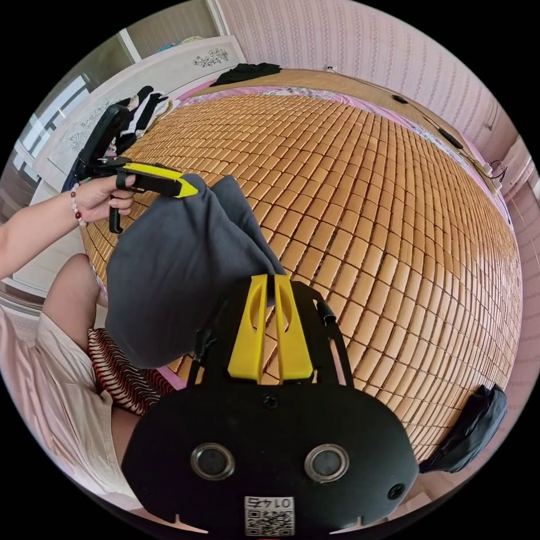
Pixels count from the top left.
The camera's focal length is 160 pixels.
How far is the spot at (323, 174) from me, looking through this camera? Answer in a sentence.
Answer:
The depth is 25.0 cm.
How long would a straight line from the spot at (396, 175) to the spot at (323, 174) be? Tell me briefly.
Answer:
16.7 cm
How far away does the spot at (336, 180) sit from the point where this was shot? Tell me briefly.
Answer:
Roughly 24.0 cm.
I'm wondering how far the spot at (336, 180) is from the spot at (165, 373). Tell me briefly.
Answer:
Straight line: 42.7 cm.
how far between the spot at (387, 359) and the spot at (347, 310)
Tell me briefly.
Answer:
8.9 cm or so.
